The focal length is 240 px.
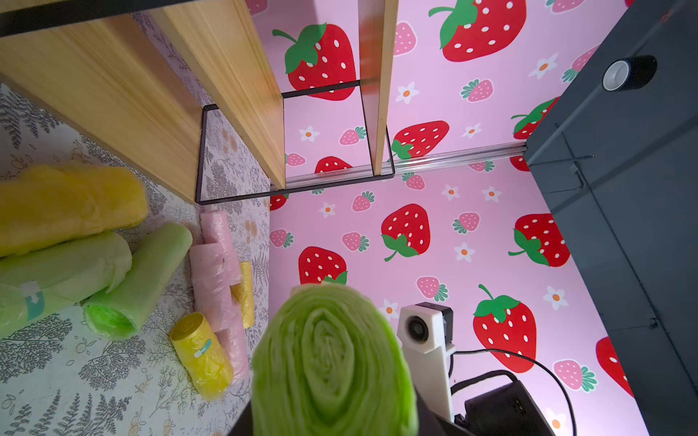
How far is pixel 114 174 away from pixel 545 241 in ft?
3.294

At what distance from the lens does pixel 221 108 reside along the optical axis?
0.806ft

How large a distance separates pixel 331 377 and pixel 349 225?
0.773 metres

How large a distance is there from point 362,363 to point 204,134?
1.783 feet

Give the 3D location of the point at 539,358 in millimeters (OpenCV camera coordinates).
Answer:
(531, 328, 648)

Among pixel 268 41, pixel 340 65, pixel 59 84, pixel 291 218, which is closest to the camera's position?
pixel 59 84

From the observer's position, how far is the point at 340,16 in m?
0.479

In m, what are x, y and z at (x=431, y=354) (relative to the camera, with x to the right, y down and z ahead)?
(0.077, 0.101, 0.205)

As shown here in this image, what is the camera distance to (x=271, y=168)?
1.205ft

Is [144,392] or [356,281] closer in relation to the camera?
[144,392]

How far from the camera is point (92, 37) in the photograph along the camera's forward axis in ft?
0.943

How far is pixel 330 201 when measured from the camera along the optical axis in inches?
34.50

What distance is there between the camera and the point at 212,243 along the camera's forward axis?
430 millimetres

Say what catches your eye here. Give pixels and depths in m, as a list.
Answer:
- bench (75,376): 0.237 m
- shelf (113,94): 0.306 m

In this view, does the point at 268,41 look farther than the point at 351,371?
Yes

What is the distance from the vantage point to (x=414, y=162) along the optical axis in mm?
866

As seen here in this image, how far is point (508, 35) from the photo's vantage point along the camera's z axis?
53.2 cm

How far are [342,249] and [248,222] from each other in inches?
12.18
